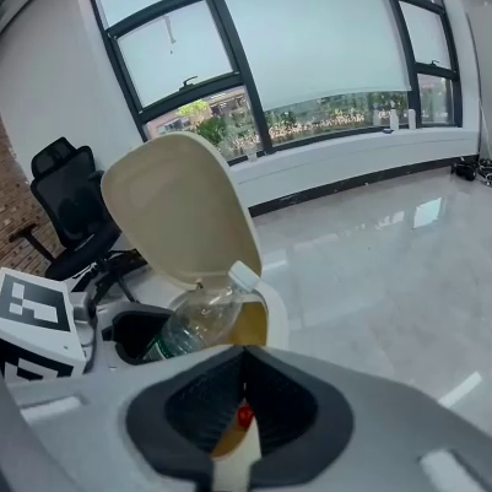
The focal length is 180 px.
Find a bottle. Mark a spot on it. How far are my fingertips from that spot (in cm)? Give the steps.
Where the fingertips would meet: at (235, 342), depth ≈ 10.7 cm
Bottle: at (205, 314), depth ≈ 17.3 cm
Ahead = object depth - fingertip depth = 17.3 - 10.7 = 6.6 cm
Right of the fingertips ≈ -3.4 cm
Down from the fingertips ≈ 0.5 cm
Distance = √(ahead² + right² + down²) = √(6.6² + (-3.4)² + 0.5²) = 7.4 cm
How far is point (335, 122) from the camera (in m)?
1.294
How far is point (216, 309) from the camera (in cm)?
17.4
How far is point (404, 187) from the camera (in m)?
1.124
